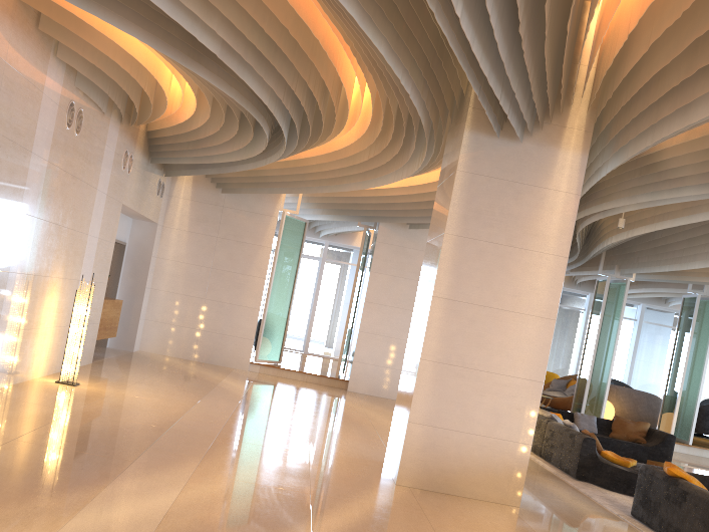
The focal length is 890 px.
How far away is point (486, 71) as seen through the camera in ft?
22.3

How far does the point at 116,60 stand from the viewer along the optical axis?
10.2 m

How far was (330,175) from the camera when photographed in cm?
1456

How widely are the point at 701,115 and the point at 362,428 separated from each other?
23.3 feet

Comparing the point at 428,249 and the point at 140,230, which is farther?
the point at 140,230

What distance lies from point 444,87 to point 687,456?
1280 centimetres

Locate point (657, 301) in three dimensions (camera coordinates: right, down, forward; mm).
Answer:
(8804, 1043, 25900)

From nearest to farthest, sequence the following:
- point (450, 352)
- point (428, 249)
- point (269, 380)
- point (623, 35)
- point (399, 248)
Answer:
point (623, 35) < point (450, 352) < point (428, 249) < point (269, 380) < point (399, 248)

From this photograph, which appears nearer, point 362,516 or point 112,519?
point 112,519

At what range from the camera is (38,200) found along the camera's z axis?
1004 centimetres

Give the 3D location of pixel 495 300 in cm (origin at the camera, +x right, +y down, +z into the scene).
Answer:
(138, 34, 871)

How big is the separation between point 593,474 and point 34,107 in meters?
7.89

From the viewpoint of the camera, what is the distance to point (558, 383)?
2221 centimetres

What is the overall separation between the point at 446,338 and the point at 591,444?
370cm

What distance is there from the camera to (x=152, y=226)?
17.8 meters

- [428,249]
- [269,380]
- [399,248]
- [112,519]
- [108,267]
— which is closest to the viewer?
[112,519]

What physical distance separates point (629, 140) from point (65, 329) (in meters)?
7.87

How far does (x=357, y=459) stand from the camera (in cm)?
968

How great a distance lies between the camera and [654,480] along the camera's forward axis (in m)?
8.87

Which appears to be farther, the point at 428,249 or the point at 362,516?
the point at 428,249

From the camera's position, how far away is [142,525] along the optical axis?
548cm

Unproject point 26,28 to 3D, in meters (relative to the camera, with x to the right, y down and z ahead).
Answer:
(-3.18, -2.30, 8.77)

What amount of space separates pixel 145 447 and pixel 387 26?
427cm
